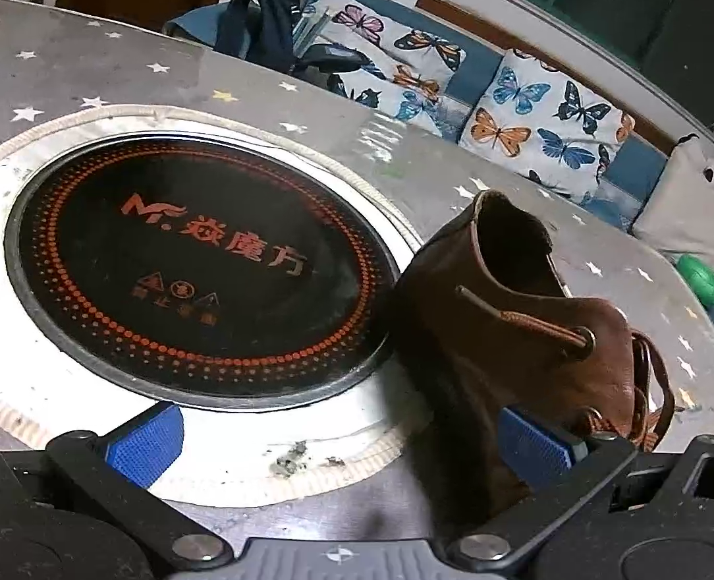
> Is it the case that the surface at (395, 29) is closer to the camera than the surface at (678, 399)?
No.
> Does the surface at (513, 182) appear closer to the camera than the surface at (700, 238) in this picture?
Yes.
> Report the depth value at the surface at (370, 6). In millimetres, please. Just the number.
1621
> How distant is the surface at (678, 399) from the surface at (340, 482)? In millimetres, please. Just the number.
328
> Distance of the surface at (340, 482) from the lens? In millimetres, please. Just the number.
185
> The surface at (230, 14): less than 2000 mm from camera?
Yes.
